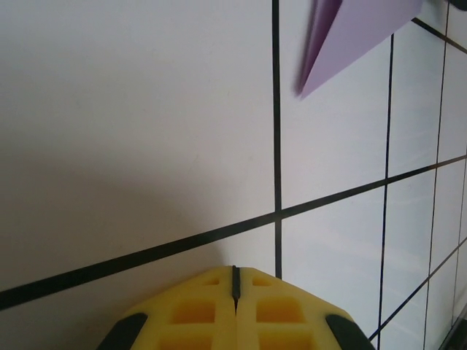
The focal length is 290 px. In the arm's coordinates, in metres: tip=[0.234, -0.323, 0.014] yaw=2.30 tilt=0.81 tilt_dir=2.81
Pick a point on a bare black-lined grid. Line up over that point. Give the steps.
Bare black-lined grid: at (13, 297)
Going straight down, the gripper lands at: (224, 275)
Offset right in the image ≈ -0.057 m
Offset up in the image ≈ 0.012 m (measured parallel to the ground, though from here the point appears below the landing spot)
Image right, in the arm's axes = (cos(yaw), sin(yaw)) = (cos(2.30), sin(2.30)) = (-0.666, 0.746)
Image up, in the arm's axes = (-sin(yaw), cos(yaw)) = (-0.746, -0.666)
Move = offset right × image right + offset up × image up = -0.057 × (-0.666, 0.746) + 0.012 × (-0.746, -0.666) = (0.029, -0.051) m
Goal = tip + move = (0.234, -0.323) + (0.029, -0.051) = (0.263, -0.374) m
Length of the move = √(0.029² + (-0.051)²) = 0.059 m
Lined up already (within 0.02 m)? 0.059 ≥ 0.02, so no
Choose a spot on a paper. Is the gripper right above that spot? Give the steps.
Paper: at (347, 27)
Going straight down, the gripper lands at: (224, 275)
Offset right in the image ≈ 0.072 m
Offset up in the image ≈ 0.099 m
Image right, in the arm's axes = (cos(yaw), sin(yaw)) = (cos(2.30), sin(2.30)) = (-0.666, 0.746)
Image up, in the arm's axes = (-sin(yaw), cos(yaw)) = (-0.746, -0.666)
Move = offset right × image right + offset up × image up = 0.072 × (-0.666, 0.746) + 0.099 × (-0.746, -0.666) = (-0.122, -0.012) m
Goal = tip + move = (0.234, -0.323) + (-0.122, -0.012) = (0.112, -0.335) m
Length of the move = √((-0.122)² + (-0.012)²) = 0.123 m
Lined up (within 0.02 m)? 0.123 ≥ 0.02, so no
